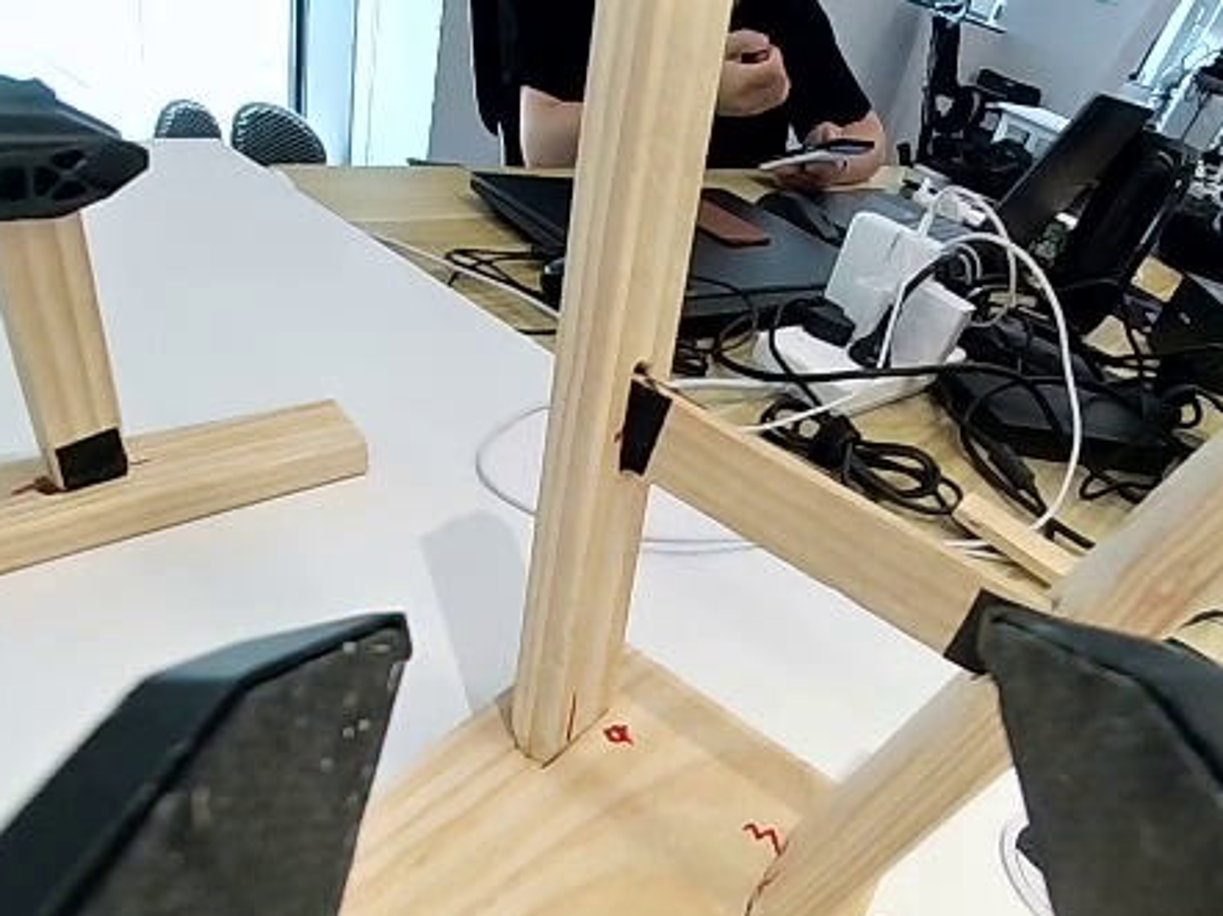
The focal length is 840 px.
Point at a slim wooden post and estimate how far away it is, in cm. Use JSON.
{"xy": [662, 17], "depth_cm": 17.9}
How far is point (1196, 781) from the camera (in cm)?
6.3
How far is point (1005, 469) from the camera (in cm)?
60.7
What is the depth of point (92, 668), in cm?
27.1
